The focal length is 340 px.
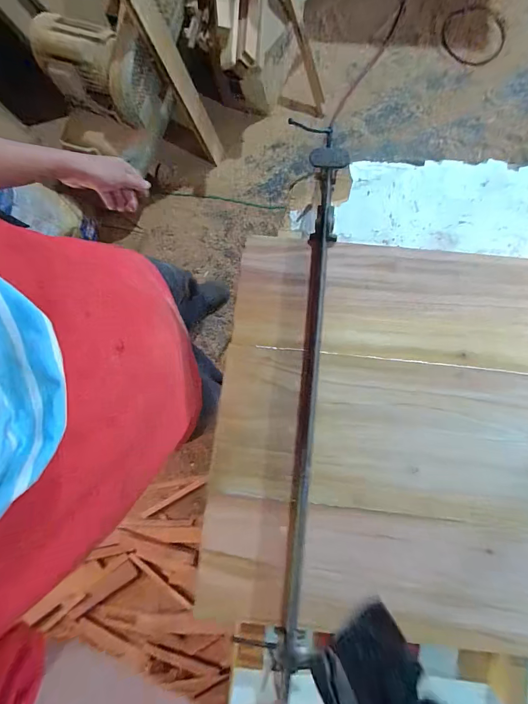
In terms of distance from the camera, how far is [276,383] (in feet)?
1.946

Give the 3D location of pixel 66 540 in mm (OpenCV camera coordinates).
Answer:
(-137, 130, 256)

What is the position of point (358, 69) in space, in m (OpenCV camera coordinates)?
(0.444, -1.324, 1.473)

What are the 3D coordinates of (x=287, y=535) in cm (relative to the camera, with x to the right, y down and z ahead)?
(3.9, 28.6, 56.0)

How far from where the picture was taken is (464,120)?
4.583 ft

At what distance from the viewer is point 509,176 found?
0.639 metres

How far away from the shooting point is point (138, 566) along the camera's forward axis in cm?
138.6

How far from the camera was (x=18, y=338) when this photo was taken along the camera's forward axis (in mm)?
206

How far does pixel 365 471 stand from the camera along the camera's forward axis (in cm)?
56.6

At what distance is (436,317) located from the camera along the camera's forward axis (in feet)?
1.877

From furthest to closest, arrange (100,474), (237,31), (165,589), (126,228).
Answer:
1. (126,228)
2. (165,589)
3. (237,31)
4. (100,474)

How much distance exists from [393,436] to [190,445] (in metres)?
1.010

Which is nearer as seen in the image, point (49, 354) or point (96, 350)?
point (49, 354)

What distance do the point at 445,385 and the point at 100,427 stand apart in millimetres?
514

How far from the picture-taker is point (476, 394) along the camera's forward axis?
0.557 metres

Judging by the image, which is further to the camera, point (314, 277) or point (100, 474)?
point (314, 277)

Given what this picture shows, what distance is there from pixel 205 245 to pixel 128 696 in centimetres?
141.4

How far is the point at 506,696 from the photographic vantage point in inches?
22.18

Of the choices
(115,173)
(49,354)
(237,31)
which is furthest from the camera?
(237,31)

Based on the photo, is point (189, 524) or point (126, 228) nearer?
point (189, 524)

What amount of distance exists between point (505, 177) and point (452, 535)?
26.47 inches

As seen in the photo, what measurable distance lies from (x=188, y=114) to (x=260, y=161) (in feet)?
1.156

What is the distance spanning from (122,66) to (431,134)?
1265mm
